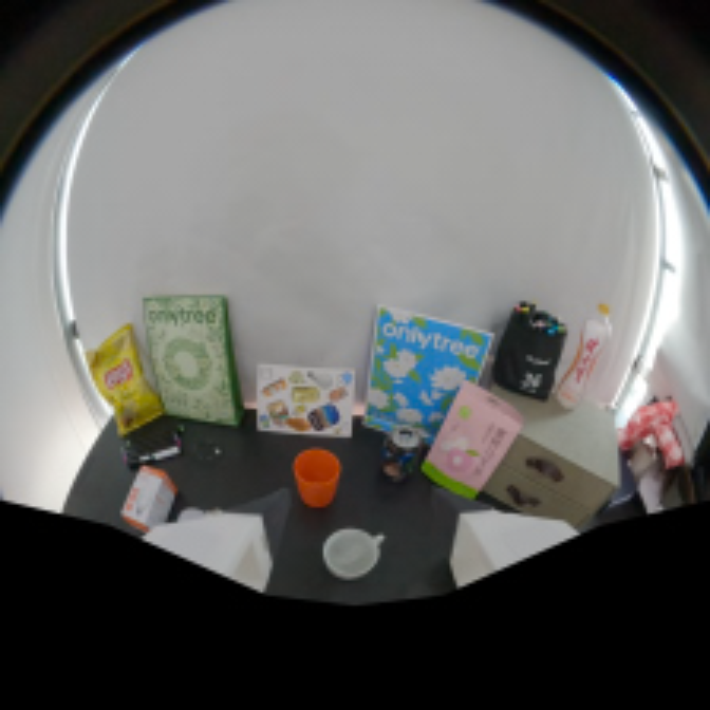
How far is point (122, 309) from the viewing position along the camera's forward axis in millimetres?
457

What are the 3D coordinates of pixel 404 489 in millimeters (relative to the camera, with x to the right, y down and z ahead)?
(94, 256, 485)

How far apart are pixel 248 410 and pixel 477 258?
1.959ft

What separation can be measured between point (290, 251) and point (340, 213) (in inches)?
4.22

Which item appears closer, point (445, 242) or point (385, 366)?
point (445, 242)

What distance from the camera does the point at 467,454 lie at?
0.449 m

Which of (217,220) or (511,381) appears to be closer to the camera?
(217,220)

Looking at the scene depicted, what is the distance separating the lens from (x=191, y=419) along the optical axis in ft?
1.840

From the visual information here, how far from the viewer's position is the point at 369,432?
609 mm

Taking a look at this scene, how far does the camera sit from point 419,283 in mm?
489

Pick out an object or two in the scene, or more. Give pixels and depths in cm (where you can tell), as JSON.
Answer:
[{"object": "white wall", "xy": [366, 191], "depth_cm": 39.5}, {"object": "dark bench", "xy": [239, 461], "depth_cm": 49.7}, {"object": "small carton", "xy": [147, 499], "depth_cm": 30.5}, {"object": "green floral Onlytree book", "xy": [191, 359], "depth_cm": 49.7}, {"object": "orange cup", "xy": [318, 477]}, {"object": "small white dish", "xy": [353, 553], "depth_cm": 34.5}]

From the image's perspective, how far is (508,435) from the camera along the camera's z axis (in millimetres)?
399

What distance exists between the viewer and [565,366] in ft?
2.043

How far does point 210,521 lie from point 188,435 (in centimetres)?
56.0

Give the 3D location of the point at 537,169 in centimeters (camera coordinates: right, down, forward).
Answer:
(36.9, -38.1, 36.0)

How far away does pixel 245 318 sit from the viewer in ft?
1.640

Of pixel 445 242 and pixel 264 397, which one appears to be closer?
pixel 445 242

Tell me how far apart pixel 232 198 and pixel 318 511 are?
562mm
